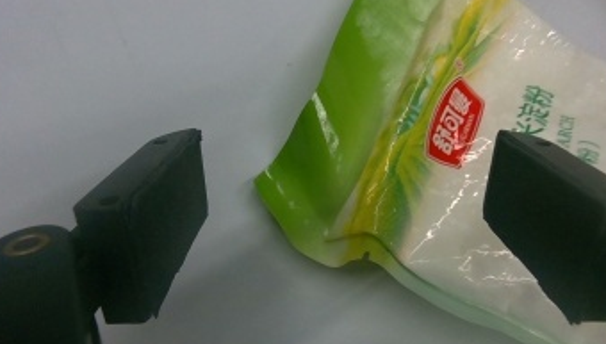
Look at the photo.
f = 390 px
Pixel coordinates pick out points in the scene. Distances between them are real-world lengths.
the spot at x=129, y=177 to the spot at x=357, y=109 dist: 0.08 meters.
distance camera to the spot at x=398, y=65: 0.14 meters.
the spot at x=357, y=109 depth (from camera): 0.14 meters.
